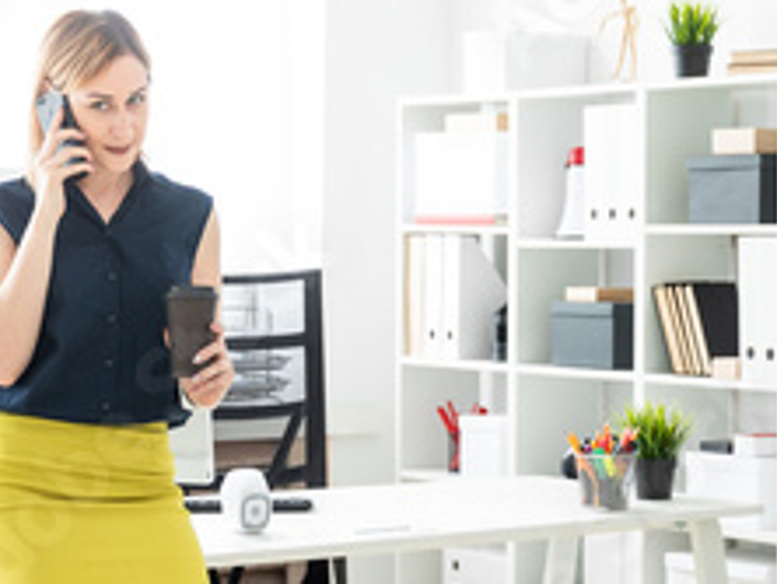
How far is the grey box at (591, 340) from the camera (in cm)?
497.7
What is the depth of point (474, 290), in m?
5.297
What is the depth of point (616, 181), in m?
4.906
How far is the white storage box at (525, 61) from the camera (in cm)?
523.4
